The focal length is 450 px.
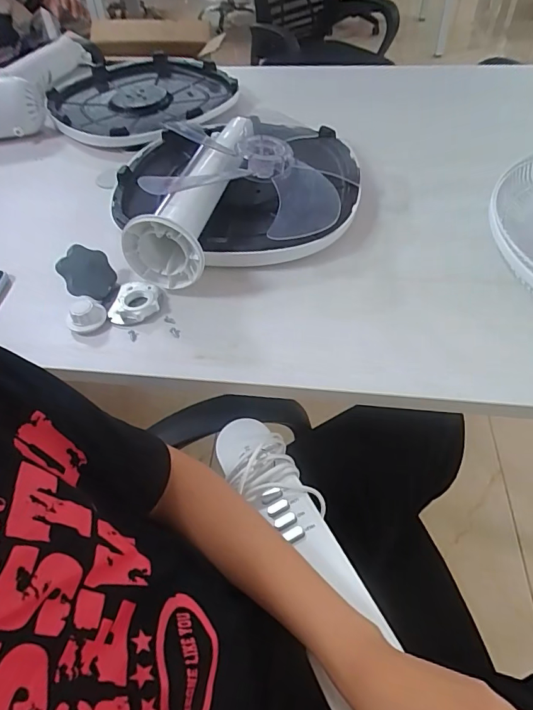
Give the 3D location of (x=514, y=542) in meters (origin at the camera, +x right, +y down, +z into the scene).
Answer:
(0.628, 0.476, 1.136)

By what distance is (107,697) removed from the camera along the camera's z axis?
26.7 cm

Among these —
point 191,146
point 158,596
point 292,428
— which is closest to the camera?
point 158,596

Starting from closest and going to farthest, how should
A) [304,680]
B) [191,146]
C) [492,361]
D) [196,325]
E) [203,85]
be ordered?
[304,680], [492,361], [196,325], [191,146], [203,85]

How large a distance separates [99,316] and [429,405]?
1.397ft

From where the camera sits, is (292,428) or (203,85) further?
(203,85)

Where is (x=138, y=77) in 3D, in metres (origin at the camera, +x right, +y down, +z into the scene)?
(-0.308, -0.672, 1.084)

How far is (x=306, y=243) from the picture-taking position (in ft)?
2.060

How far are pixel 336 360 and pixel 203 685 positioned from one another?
0.344m

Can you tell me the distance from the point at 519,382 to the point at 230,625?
394 mm

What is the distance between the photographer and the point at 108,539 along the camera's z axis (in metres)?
0.308

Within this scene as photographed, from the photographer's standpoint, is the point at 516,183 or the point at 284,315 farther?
the point at 516,183

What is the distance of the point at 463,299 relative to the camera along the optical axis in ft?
1.947

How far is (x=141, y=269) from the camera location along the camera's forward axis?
23.47 inches

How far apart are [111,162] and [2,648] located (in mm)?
865

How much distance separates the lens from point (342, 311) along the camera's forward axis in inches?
23.61

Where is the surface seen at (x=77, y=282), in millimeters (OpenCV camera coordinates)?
(-246, -94, 584)

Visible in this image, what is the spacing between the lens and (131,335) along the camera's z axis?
0.578 meters

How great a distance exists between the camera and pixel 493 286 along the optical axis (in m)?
0.605

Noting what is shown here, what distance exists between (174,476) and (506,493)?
1.150 m

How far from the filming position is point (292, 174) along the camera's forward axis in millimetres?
685

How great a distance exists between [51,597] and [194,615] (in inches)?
4.99

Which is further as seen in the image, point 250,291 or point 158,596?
point 250,291
